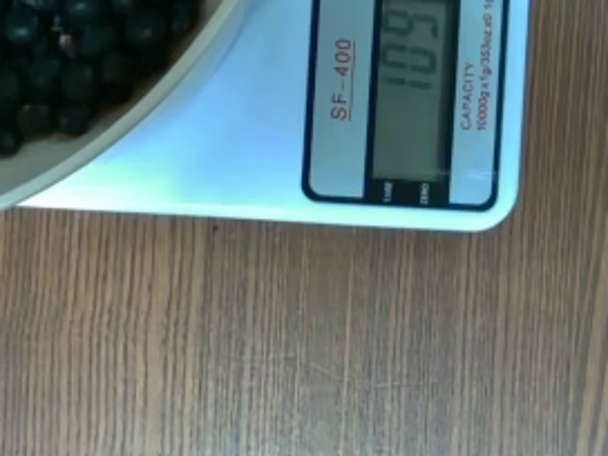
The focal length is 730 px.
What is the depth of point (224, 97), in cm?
19.6
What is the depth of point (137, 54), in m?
0.171
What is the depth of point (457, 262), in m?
0.222
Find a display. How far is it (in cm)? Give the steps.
Position in the image: (412, 65)
Edge pixels: (375, 86), (444, 88)
Size in the image = sqrt((444 - 375)**2 + (88 - 86)**2) = 69 px
True size ~ 2.0 cm
Distance = focal length * true size / size in the image = 730 * 2.0 / 69 = 21.2 cm
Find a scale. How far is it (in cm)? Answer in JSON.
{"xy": [347, 126], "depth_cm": 20.0}
